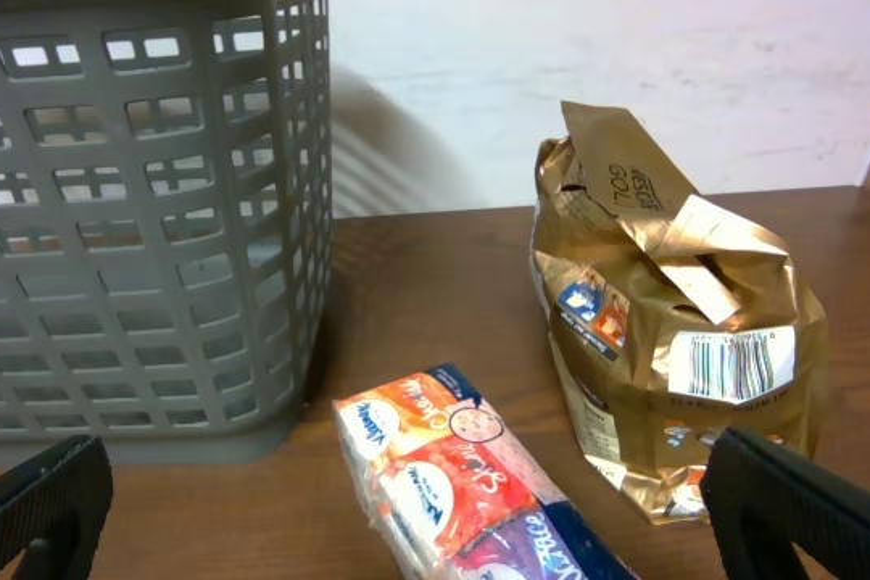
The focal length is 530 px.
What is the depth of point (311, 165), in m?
0.300
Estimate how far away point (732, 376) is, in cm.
20.6
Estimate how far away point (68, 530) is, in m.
0.086
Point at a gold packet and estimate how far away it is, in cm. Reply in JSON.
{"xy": [683, 308], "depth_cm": 21.4}
